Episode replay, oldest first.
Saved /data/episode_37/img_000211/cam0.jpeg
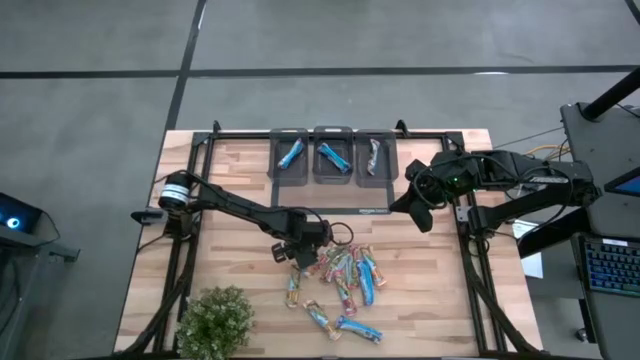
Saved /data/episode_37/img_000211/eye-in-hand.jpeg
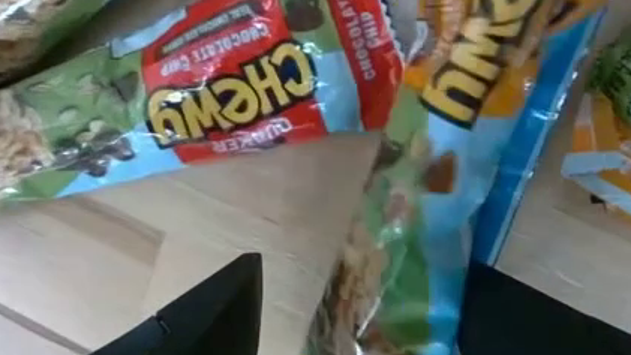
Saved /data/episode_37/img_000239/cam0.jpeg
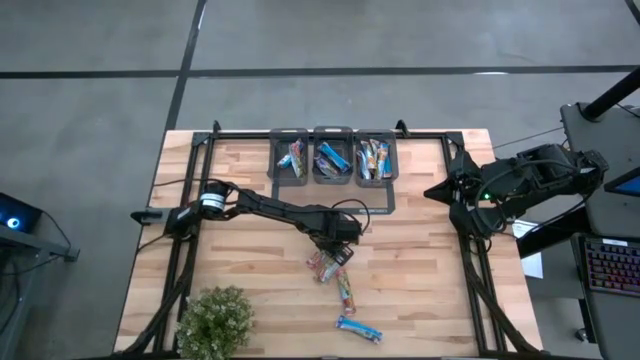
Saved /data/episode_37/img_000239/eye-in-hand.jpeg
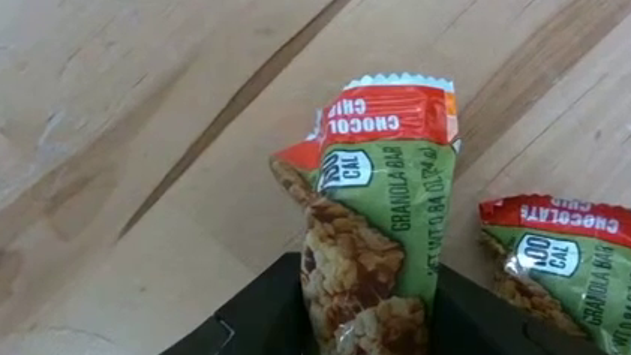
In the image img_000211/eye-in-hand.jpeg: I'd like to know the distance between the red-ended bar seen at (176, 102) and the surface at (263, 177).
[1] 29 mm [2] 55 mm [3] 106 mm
1
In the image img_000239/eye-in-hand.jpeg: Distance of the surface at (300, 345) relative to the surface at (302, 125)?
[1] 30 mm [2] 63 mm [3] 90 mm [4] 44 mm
4
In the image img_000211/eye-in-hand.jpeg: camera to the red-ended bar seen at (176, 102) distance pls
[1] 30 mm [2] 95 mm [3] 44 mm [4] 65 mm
2
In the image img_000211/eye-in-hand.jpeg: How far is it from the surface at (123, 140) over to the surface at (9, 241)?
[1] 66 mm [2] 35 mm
1
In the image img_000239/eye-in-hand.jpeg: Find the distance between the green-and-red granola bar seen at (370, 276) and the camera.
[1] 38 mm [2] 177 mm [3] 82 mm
3
